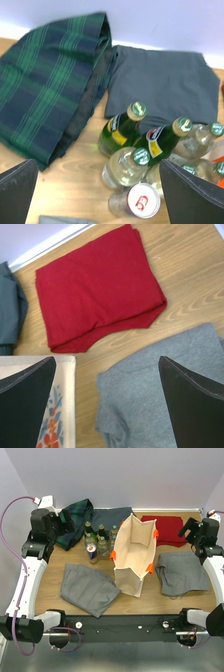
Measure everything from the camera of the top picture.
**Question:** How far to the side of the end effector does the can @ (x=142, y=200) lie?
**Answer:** Right 0.061m.

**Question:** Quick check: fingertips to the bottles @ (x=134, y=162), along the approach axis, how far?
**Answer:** 0.093m.

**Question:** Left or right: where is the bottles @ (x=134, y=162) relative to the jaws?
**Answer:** Right.

